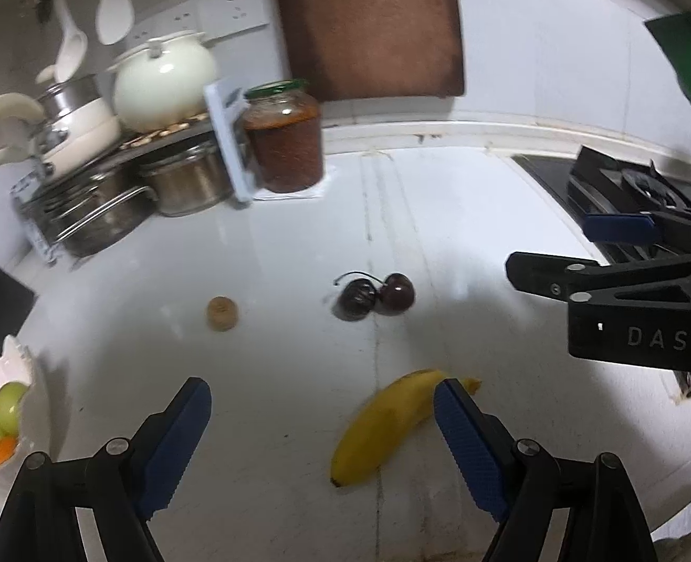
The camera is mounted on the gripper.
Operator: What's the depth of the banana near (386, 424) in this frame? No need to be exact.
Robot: about 15 cm
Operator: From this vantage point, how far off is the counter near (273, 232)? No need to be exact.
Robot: about 35 cm
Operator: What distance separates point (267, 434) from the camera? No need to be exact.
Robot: about 18 cm
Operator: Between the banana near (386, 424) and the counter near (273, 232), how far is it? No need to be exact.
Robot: about 26 cm
